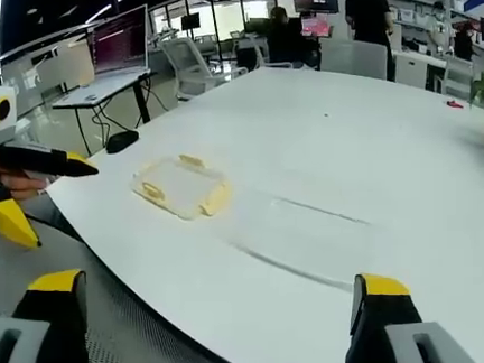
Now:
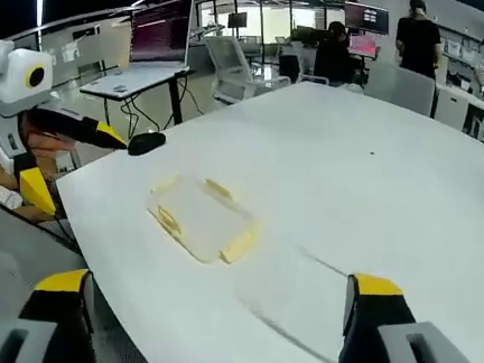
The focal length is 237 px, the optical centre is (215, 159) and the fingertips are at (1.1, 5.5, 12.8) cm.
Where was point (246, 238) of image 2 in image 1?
[221, 194]
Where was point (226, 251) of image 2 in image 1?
[206, 206]
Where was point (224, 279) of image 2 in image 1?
[208, 229]
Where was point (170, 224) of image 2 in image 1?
[155, 195]
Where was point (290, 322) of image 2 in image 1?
[273, 251]
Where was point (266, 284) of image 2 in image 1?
[245, 225]
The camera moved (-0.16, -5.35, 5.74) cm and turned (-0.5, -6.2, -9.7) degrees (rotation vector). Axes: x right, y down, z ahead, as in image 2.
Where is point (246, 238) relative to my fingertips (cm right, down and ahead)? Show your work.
Same point in image 1: (221, 194)
Lens distortion: too large to triangulate
Estimated depth ≈ 31.6 cm
Right of the camera ≈ 4.3 cm
Down from the camera ≈ 11.1 cm
Offset = (right, down, depth) - fingertips = (4.3, 11.1, 31.6) - (1.1, 5.5, 12.8) = (3.2, 5.6, 18.8) cm
Between the fingers? no
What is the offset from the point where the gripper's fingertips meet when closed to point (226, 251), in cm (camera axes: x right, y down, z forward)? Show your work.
Same point in image 1: (206, 206)
Lens distortion: too large to triangulate
Estimated depth ≈ 29.0 cm
Right of the camera ≈ 1.5 cm
Down from the camera ≈ 12.0 cm
Offset = (right, down, depth) - fingertips = (1.5, 12.0, 29.0) - (1.1, 5.5, 12.8) = (0.4, 6.5, 16.2) cm
Between the fingers? no
